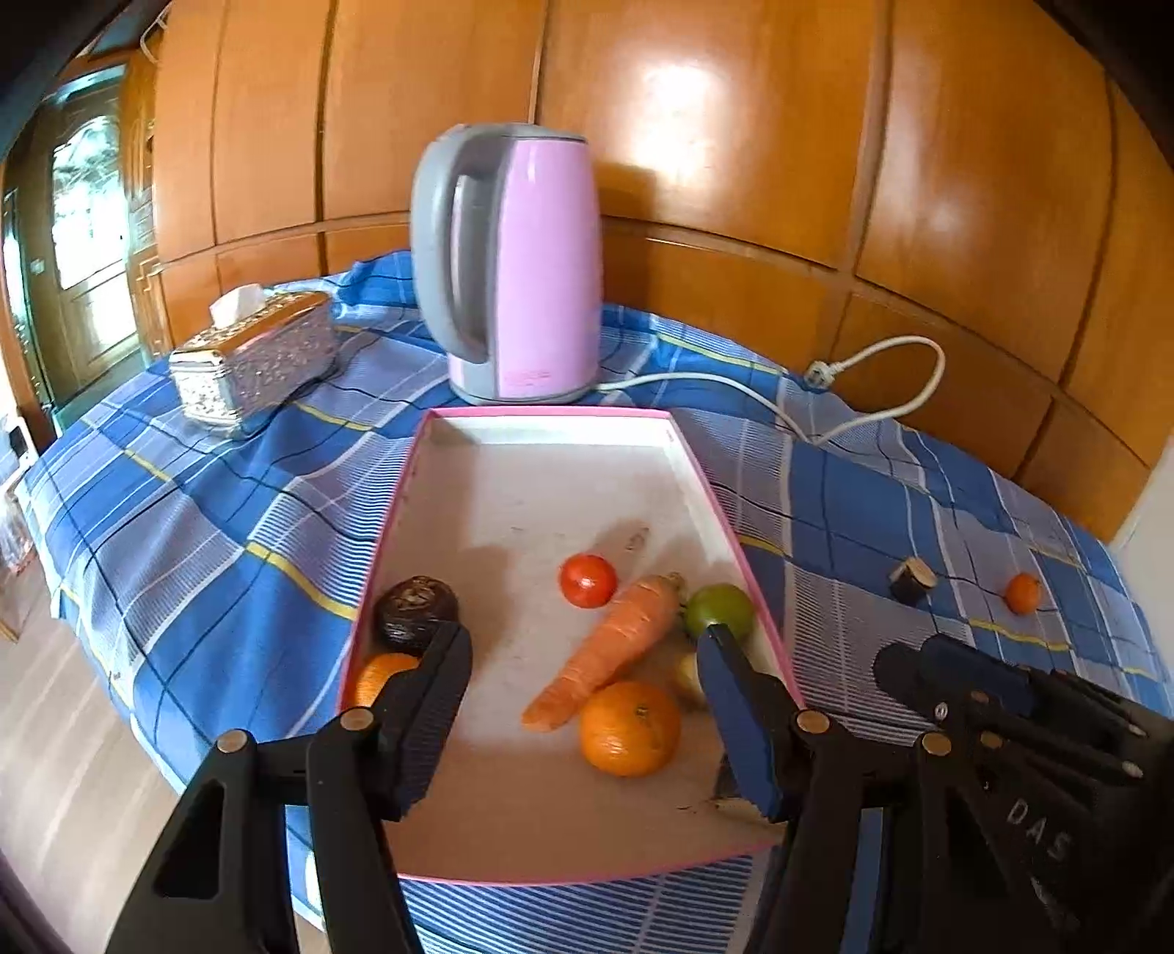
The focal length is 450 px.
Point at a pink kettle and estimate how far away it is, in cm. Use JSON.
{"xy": [507, 263], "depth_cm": 29.5}
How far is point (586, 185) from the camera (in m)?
0.289
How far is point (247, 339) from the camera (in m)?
0.308
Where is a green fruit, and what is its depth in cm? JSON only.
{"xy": [715, 604], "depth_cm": 20.5}
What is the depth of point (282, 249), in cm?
57.3
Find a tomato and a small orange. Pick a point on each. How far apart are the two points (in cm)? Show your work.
Tomato: at (588, 581), depth ≈ 21.8 cm
Small orange: at (629, 726), depth ≈ 15.3 cm
Difference across the image ≈ 4.8 cm
Depth difference = 21.8 - 15.3 = 6.5 cm
Total distance = √(difference across the image² + depth difference²) = √(4.8² + 6.5²) = 8.1 cm
